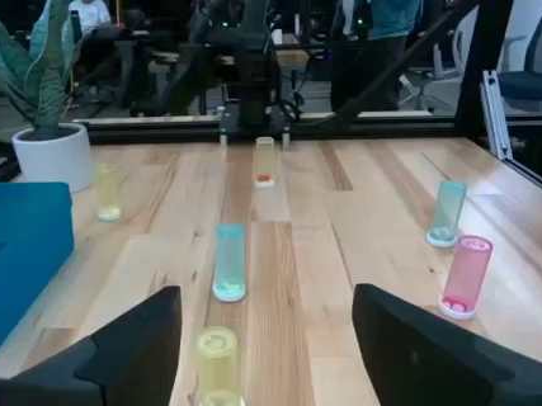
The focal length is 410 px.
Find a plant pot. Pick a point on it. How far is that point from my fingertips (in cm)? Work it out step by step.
Where the fingertips would meet: at (272, 305), depth ≈ 11.0 cm
Plant pot: at (55, 156), depth ≈ 53.6 cm
Forward = object depth − fingertip depth = 53.6 − 11.0 = 42.6 cm
Right of the fingertips ≈ -24.4 cm
Down from the fingertips ≈ -11.9 cm
Distance = √(forward² + right² + down²) = √(42.6² + (-24.4)² + (-11.9)²) = 50.5 cm
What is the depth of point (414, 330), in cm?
7.5
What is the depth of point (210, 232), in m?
0.46
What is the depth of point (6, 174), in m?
0.61
